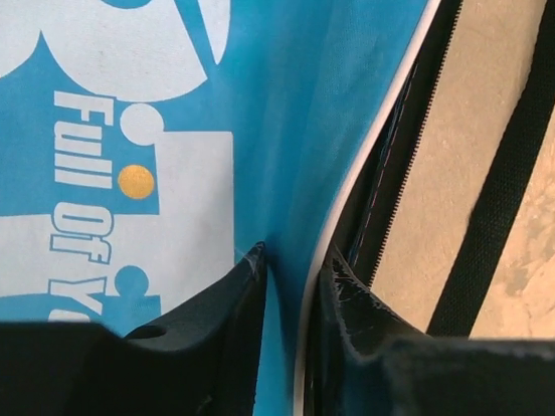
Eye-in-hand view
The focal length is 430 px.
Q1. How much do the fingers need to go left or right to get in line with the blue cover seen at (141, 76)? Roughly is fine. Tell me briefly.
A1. Roughly 0.05m left for the blue cover.

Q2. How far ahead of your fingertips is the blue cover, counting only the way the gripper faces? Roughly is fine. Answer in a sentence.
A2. It's 0.05m.

